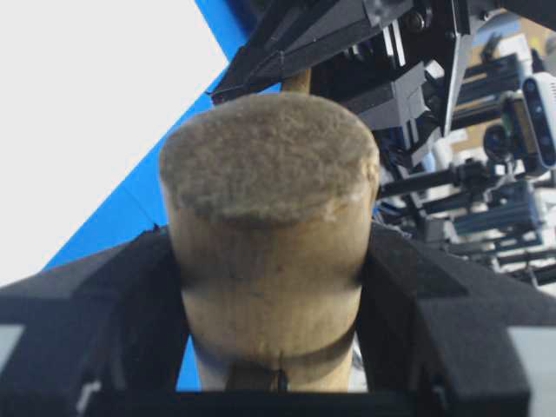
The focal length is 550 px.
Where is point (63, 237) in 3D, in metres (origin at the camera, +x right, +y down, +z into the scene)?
(-0.126, 0.019, 0.339)

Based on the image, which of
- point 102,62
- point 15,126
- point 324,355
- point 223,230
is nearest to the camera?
point 223,230

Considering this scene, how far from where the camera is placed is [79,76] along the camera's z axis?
14.81 inches

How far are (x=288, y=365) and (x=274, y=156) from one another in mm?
44

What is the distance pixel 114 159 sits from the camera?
0.387 metres

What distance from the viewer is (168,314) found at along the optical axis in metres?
0.126

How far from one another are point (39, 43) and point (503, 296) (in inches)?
13.21

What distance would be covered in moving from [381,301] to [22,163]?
0.903 feet

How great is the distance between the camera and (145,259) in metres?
0.118

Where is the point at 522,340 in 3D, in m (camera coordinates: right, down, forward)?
(0.040, 0.021, 0.087)

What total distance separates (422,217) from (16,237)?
73.9cm

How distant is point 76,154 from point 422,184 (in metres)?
0.570

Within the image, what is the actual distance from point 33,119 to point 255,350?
28.2 centimetres

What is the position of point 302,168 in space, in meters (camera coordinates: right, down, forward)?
(0.006, -0.006, 0.094)

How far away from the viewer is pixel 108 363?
97 millimetres

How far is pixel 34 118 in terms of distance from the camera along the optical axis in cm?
33.9

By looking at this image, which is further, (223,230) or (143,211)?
(143,211)

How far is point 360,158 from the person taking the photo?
3.76 inches

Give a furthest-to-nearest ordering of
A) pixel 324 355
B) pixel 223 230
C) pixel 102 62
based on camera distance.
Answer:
pixel 102 62
pixel 324 355
pixel 223 230

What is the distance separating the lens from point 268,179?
0.092 m

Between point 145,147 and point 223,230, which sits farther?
point 145,147

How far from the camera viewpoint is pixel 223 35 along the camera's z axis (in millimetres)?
547
